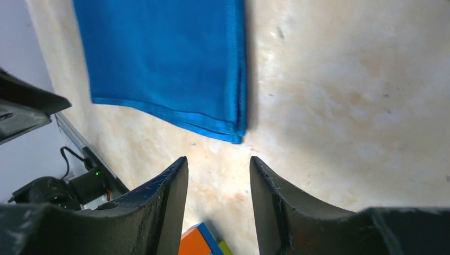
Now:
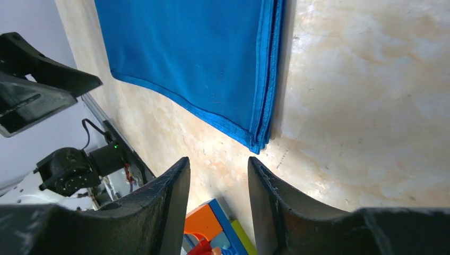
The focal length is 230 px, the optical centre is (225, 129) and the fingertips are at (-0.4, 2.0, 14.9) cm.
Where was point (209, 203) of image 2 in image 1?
[198, 226]
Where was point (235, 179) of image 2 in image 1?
[221, 204]
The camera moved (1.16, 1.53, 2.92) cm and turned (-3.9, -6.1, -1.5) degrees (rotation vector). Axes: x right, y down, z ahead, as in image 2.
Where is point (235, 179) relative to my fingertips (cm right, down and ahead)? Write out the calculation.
In image 1: (221, 204)
Lens distortion: small
Without the rotation = (221, 204) rotated by (3.9, 6.1, 1.5) degrees = (244, 187)
Disparity in x = 244 - 235 = 9 px, too small to triangulate
Depth by eye ≈ 22.2 cm
Right of the camera = (x - centre x) × depth / focal length = (235 - 225) × 22.2 / 230 = 1.0 cm
Down from the camera = (y - centre y) × depth / focal length = (179 - 129) × 22.2 / 230 = 4.8 cm
Offset = (right, down, depth) - fingertips = (1.0, 4.8, 22.2) - (-0.4, 2.0, 14.9) = (1.4, 2.8, 7.3) cm
Between the fingers? no
